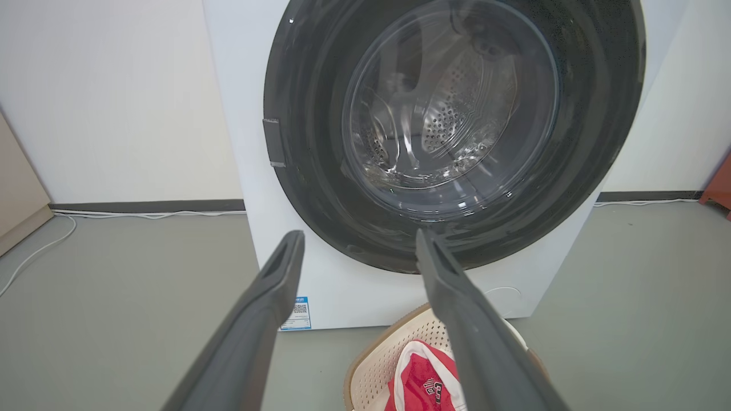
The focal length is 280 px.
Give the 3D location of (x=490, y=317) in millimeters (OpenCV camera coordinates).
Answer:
(30, 28, 65)

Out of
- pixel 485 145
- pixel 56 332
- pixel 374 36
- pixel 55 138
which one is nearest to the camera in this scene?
pixel 374 36

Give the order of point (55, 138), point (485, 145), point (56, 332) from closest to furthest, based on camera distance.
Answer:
1. point (485, 145)
2. point (56, 332)
3. point (55, 138)

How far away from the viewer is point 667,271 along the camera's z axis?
0.790 metres

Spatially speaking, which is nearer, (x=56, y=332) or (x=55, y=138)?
(x=56, y=332)

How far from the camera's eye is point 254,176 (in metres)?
0.412

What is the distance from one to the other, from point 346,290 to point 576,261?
731mm

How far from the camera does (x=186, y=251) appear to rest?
34.47 inches

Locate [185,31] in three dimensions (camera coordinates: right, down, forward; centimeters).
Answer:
(-47.9, -44.9, 73.6)

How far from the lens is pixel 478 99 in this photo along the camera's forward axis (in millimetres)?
417

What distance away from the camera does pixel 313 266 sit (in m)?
0.519

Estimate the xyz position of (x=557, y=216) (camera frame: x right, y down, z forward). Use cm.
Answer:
(30.9, 3.1, 44.2)

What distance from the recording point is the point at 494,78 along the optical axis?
15.58 inches

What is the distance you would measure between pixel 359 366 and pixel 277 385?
214 millimetres

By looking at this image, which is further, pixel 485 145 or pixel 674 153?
pixel 674 153

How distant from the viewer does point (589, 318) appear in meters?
0.670

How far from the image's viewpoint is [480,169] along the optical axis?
1.526 ft

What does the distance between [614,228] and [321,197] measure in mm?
1097

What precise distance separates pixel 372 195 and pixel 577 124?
11.97 inches

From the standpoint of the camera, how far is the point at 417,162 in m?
0.466

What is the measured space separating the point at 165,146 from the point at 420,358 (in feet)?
3.242

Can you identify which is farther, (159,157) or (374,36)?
(159,157)

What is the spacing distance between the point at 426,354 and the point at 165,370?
536 mm
